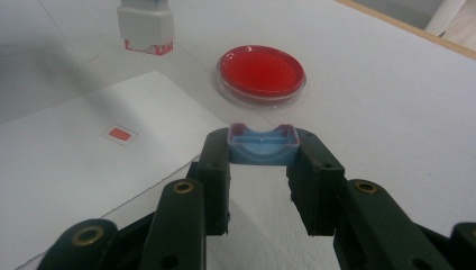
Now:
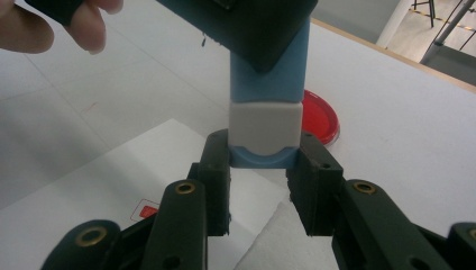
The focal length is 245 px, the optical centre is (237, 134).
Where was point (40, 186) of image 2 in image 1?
[43, 108]
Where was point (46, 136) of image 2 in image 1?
[55, 77]
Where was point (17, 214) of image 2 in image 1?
[24, 123]
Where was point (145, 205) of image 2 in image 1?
[115, 128]
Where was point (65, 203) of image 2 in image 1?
[58, 120]
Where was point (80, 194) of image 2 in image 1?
[69, 116]
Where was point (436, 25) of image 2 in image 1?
out of view
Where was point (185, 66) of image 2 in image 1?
[181, 32]
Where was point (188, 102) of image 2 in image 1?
[173, 59]
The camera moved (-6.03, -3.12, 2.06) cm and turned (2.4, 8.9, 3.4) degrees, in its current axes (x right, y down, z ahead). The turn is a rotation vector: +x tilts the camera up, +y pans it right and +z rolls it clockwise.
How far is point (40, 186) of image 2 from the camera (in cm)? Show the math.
In image 1: (43, 108)
Lens distortion: small
Corrected for the turn = (43, 108) rotated by (-2.4, -8.9, -3.4) degrees = (-29, 130)
Disparity in x = -29 - 40 = -69 px
Pixels from centre = -29 - 237 = -266 px
Depth = (focal length * move right - pixels from centre * move ahead) / disparity = (245 * (-6.03) - (-266) * 2.06) / (-69) = (-1477.35 - (-547.96)) / (-69) = -929.39 / (-69) = 13.5 cm
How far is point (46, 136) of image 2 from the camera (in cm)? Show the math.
In image 1: (55, 77)
Lens distortion: small
Corrected for the turn = (55, 77) rotated by (-2.4, -8.9, -3.4) degrees = (-14, 94)
Disparity in x = -14 - 46 = -60 px
Pixels from centre = -14 - 237 = -251 px
Depth = (focal length * move right - pixels from centre * move ahead) / disparity = (245 * (-6.03) - (-251) * 2.06) / (-60) = (-1477.35 - (-517.06)) / (-60) = -960.29 / (-60) = 16.0 cm
